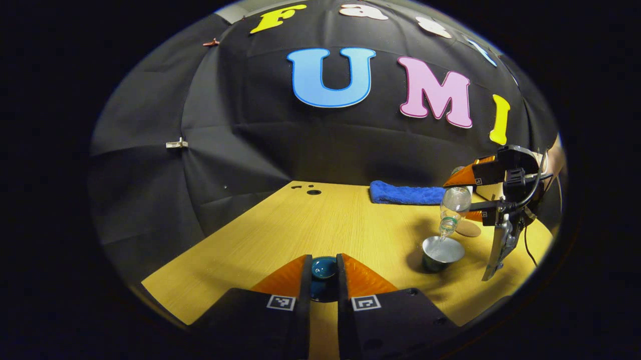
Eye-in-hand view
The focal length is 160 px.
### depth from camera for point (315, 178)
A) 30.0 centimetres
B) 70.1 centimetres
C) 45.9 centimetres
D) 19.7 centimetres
B) 70.1 centimetres

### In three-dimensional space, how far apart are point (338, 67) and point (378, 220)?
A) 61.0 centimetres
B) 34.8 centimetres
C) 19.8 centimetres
A) 61.0 centimetres

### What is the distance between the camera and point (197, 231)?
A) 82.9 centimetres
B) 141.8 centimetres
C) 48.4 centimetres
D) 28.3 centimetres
C) 48.4 centimetres

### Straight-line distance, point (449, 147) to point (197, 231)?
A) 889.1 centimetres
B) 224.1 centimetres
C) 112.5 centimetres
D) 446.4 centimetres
C) 112.5 centimetres

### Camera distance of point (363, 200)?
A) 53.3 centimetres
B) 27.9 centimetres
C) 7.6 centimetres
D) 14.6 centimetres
A) 53.3 centimetres

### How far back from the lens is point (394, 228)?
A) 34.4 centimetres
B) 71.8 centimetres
A) 34.4 centimetres

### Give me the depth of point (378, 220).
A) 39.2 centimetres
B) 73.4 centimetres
A) 39.2 centimetres

